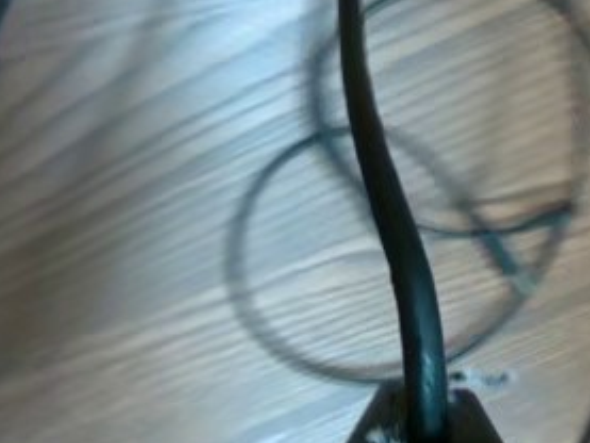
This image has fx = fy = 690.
Query: Along the viewing direction, how far away is the point at [318, 64]? A rough figure will do. Answer in a sentence.
Result: The point at [318, 64] sits about 32 centimeters away.
Query: Tell me which of the point at [507, 437] and the point at [58, 75] sits nearer to the lens. Tell me briefly.
Result: The point at [58, 75], by the look of it.
Query: Using depth, how far is the point at [507, 437] from the point at [58, 75]? A rough figure will do. Tell me briefly.
Result: Best guess: 30 centimeters.
Query: Please report the distance between the lens and the point at [214, 62]. A rough figure will do. Tell me briefly.
Result: Approximately 31 centimeters.
Query: Does the point at [62, 414] fall at a range of less than 20 centimeters from the camera?
Result: no
Query: What depth would a depth sensor at the camera report for the point at [510, 126]? A rough figure will do. Tell me briefly.
Result: 35 centimeters.
Query: For this image, determine the depth of the point at [565, 107]. A rough figure will do. Tell me briefly.
Result: Around 35 centimeters.
